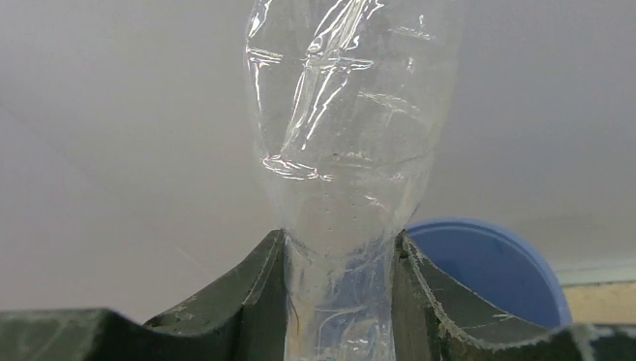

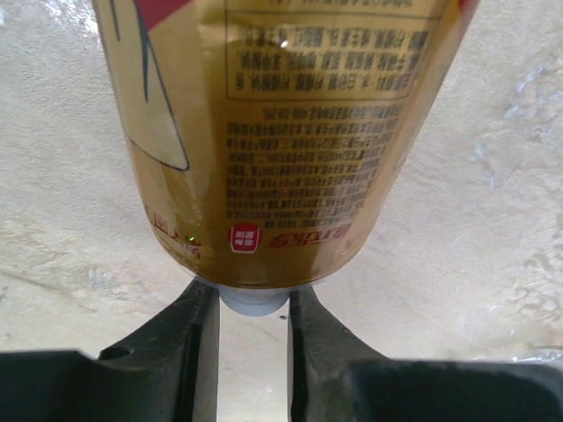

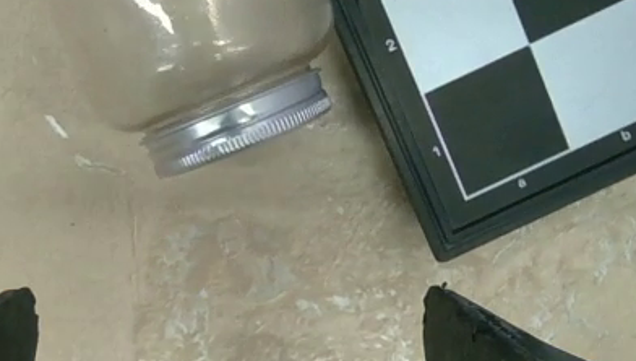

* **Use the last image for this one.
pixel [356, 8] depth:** 21.7 cm
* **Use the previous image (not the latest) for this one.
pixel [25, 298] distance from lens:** 17.6 cm
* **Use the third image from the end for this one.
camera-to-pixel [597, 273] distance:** 55.8 cm
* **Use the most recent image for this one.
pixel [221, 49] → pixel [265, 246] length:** 9.0 cm
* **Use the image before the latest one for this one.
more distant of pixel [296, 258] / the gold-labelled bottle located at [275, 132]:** Pixel [296, 258]
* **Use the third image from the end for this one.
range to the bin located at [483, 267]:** 43.6 cm
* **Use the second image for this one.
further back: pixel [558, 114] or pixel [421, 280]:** Pixel [421, 280]
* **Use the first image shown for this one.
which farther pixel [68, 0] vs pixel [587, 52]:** Pixel [68, 0]
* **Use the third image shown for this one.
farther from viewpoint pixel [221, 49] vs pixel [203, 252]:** Pixel [203, 252]
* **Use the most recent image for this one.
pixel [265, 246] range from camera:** 24.1 cm
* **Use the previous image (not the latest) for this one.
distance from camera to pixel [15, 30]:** 10.2 cm
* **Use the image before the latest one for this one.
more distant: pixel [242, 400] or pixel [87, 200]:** Pixel [242, 400]
